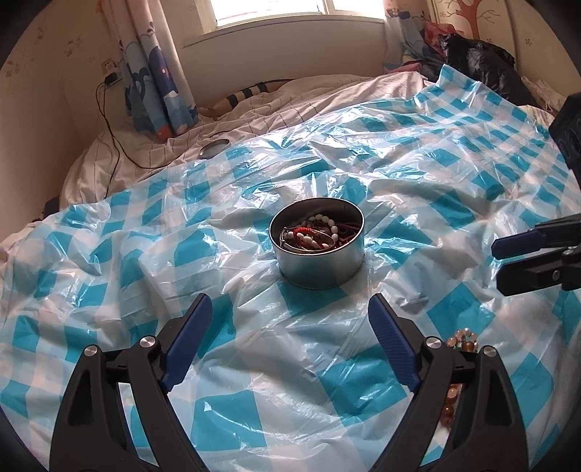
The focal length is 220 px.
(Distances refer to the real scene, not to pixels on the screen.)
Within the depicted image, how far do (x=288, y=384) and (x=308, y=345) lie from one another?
37mm

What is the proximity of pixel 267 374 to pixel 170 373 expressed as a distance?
4.81 inches

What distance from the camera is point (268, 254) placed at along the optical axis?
269mm

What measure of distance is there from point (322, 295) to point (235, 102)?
89.6cm

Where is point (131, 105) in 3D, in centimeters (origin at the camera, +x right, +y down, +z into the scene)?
(-66.7, -56.0, 65.2)

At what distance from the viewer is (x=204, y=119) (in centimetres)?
75.4

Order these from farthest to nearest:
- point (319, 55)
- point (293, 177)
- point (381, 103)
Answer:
point (319, 55), point (381, 103), point (293, 177)

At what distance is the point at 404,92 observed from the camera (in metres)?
0.62

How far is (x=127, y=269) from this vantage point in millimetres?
239

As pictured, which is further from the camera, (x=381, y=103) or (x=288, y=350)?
(x=381, y=103)

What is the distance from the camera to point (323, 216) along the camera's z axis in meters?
0.27

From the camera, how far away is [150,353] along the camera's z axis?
63 millimetres

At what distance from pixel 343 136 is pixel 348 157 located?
0.269 ft

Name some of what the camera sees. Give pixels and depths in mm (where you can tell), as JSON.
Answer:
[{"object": "cable", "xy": [108, 119]}, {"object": "blue-and-white checked plastic sheet", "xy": [108, 261], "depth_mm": 301}, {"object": "tin", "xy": [317, 250]}, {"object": "window", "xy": [298, 9]}, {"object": "small round disc", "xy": [213, 149], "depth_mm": 601}, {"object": "bed", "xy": [298, 95], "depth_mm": 766}]

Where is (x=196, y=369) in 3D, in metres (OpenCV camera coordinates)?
(-0.092, 0.132, 0.183)

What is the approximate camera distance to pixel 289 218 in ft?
0.86

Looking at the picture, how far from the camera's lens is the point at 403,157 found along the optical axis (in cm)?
35.6

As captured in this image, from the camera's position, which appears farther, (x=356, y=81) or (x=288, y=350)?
(x=356, y=81)
